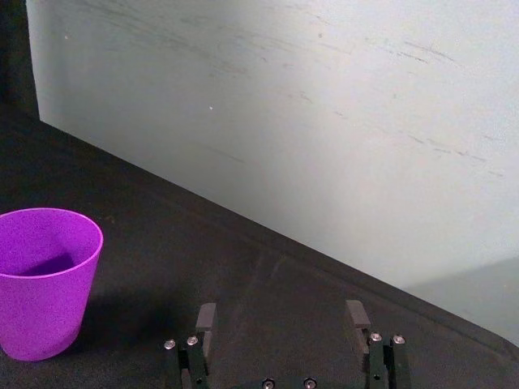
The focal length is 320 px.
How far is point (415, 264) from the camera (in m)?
0.70
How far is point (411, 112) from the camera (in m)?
0.59
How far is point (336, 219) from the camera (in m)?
0.72
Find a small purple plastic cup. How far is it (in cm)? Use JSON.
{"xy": [51, 246], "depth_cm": 21.5}
